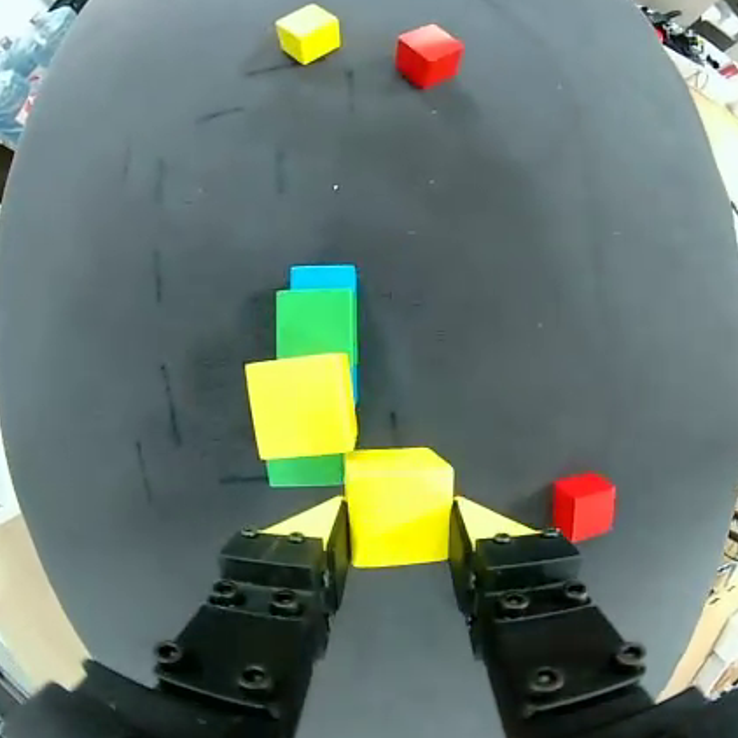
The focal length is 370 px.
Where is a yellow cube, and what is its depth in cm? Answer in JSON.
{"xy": [399, 504], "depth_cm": 10.3}
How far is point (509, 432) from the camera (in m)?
0.20
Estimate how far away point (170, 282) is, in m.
0.18
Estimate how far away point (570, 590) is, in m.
0.06
